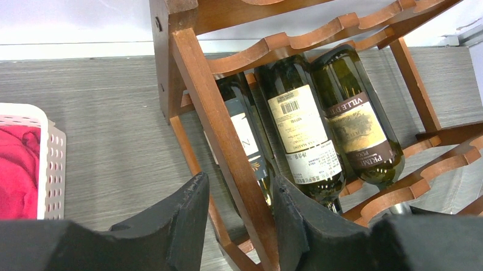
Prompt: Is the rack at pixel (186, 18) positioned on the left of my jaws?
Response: Yes.

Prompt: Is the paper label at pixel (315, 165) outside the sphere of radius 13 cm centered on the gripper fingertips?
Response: Yes.

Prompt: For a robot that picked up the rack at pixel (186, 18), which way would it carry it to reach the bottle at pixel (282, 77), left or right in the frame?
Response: Right.

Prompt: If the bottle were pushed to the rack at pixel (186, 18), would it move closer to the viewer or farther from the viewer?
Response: Closer.

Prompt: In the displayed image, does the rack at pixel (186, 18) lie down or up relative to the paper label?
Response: Up.

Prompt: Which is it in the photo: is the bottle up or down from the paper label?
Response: Up.

